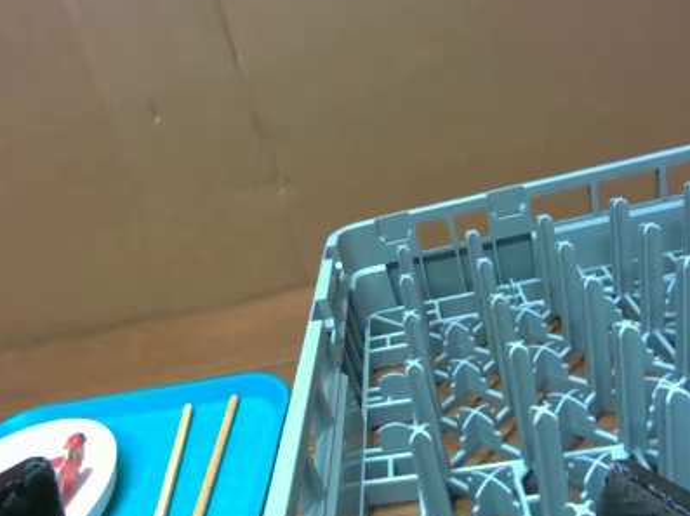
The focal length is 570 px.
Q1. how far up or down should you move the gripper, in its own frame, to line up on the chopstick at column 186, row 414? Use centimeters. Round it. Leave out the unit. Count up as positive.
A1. -22

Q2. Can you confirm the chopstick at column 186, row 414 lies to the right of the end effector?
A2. Nope.

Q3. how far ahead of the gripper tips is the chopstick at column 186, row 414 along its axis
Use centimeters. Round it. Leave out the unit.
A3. 30

